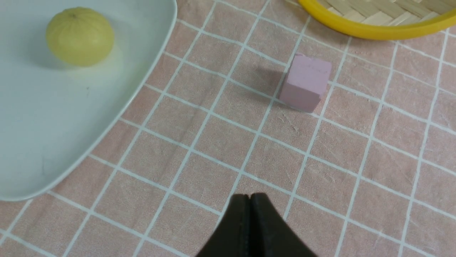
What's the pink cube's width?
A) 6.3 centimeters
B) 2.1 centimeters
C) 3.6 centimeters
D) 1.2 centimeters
C
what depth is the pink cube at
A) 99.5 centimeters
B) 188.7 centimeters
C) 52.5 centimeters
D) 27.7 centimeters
D
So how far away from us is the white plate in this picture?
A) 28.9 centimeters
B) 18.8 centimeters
A
